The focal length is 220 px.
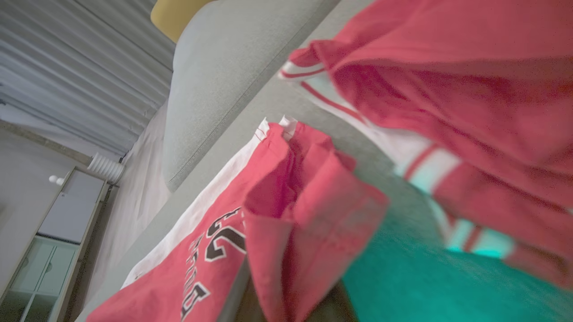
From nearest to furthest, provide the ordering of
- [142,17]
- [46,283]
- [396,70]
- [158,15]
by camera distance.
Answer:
[396,70] < [46,283] < [158,15] < [142,17]

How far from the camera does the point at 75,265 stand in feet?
5.61

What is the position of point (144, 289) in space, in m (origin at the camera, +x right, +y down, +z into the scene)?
(-0.087, 0.067, 0.132)

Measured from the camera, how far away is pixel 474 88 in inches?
2.89

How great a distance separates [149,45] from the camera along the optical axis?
8.834ft

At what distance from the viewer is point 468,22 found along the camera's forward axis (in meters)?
0.07

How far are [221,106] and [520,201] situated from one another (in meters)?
0.46

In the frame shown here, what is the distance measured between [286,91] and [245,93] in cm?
24.1

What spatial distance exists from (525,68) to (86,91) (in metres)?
3.92

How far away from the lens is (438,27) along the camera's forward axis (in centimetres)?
8.1

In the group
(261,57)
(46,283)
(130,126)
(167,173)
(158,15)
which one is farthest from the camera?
(130,126)

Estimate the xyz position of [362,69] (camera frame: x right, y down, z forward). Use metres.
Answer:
(0.036, -0.053, 0.106)

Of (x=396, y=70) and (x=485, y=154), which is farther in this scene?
(x=396, y=70)

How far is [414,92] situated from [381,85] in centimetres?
1.8

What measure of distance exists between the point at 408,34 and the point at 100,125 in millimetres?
4001

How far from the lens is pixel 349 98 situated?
0.374 ft

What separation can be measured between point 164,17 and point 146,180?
4.957 feet

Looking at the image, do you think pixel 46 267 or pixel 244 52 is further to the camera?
pixel 46 267

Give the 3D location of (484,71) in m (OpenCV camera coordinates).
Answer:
(0.061, -0.033, 0.066)

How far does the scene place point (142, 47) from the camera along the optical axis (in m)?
2.67

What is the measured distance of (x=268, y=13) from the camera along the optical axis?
47.8 cm

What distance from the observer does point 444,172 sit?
81 millimetres
